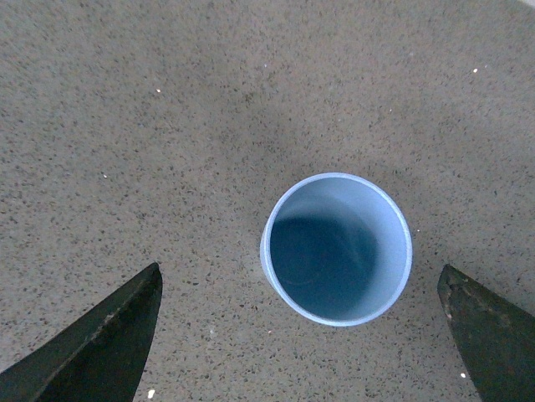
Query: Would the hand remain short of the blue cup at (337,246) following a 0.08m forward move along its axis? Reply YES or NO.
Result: YES
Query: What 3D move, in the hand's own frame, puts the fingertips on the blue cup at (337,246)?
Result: Right by 4.4cm, down by 8.3cm, forward by 12.6cm
